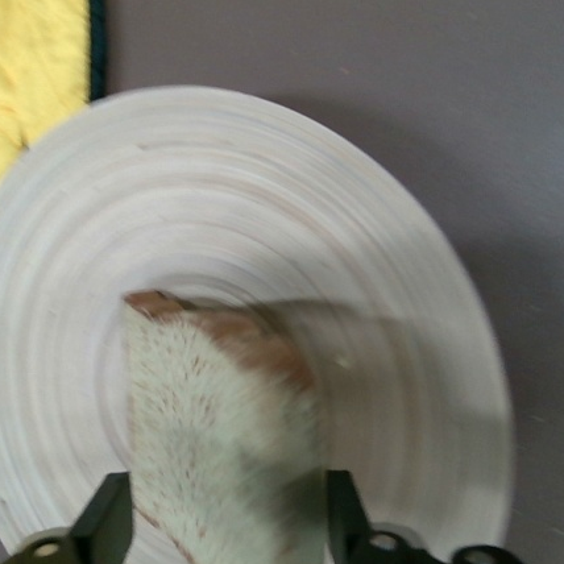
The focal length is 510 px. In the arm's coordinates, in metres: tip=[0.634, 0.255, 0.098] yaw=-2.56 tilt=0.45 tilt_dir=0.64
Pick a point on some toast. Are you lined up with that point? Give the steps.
Toast: at (225, 439)
Where the gripper would land: (232, 488)
Offset right in the image ≈ -0.003 m
Offset up in the image ≈ 0.015 m
Image right, in the arm's axes = (cos(yaw), sin(yaw)) = (cos(-2.56), sin(-2.56)) = (-0.836, -0.549)
Image up, in the arm's axes = (-sin(yaw), cos(yaw)) = (0.549, -0.836)
Move = offset right × image right + offset up × image up = -0.003 × (-0.836, -0.549) + 0.015 × (0.549, -0.836) = (0.011, -0.011) m
Target = tip + move = (0.634, 0.255) + (0.011, -0.011) = (0.645, 0.244) m
Distance to move = √(0.011² + (-0.011)²) = 0.016 m
Lined up (within 0.02 m)? 0.016 < 0.02, so yes
